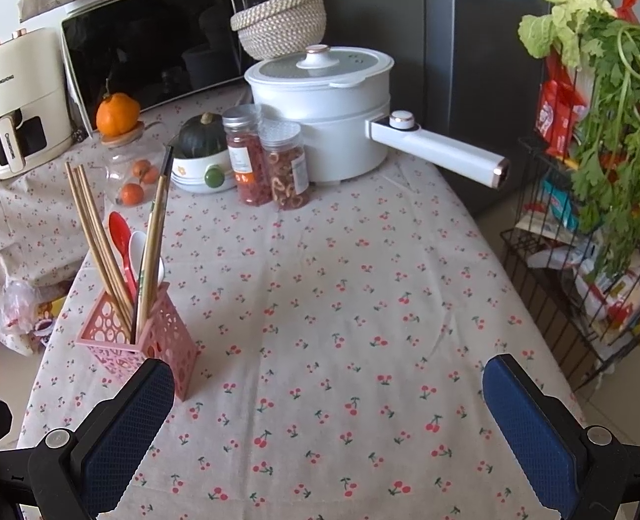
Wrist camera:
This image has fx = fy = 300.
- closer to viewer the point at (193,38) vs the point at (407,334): the point at (407,334)
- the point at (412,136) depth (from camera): 46.9cm
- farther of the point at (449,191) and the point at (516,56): the point at (516,56)
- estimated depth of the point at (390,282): 42.3cm
